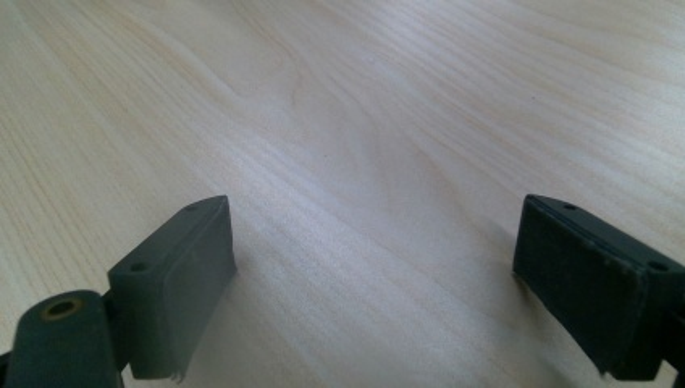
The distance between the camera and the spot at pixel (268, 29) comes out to 15.2cm.
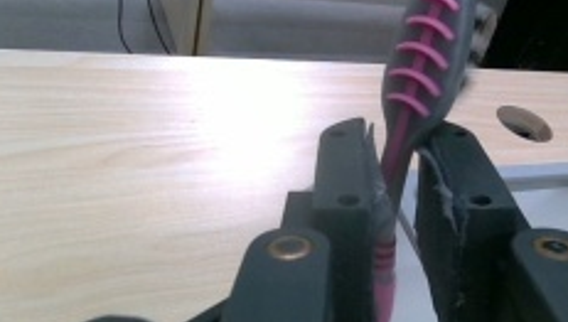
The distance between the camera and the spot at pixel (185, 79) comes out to 37.3cm.
